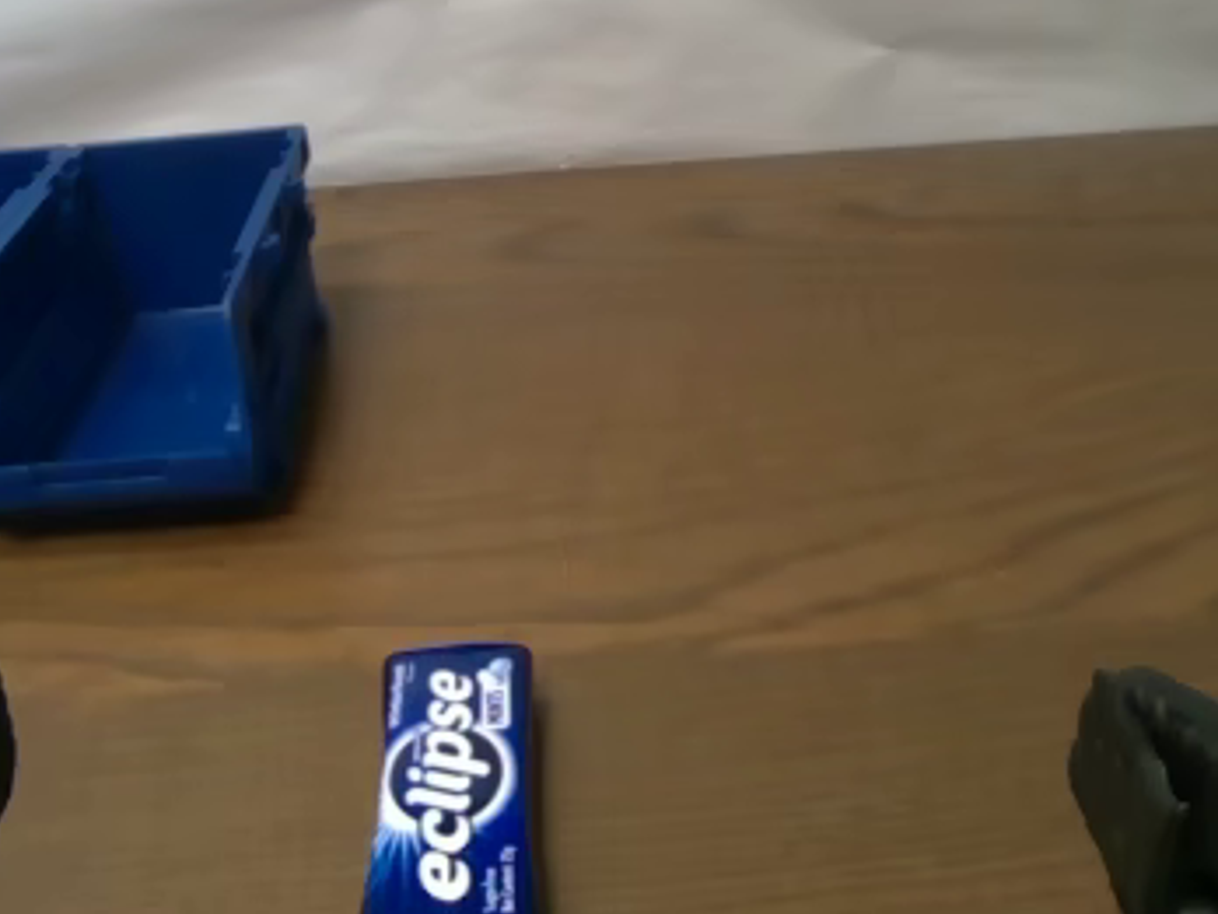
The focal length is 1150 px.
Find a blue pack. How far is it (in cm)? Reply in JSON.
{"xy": [456, 863], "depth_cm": 24.6}
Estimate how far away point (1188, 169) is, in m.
0.584
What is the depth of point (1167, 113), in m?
0.622
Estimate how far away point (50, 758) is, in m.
0.304
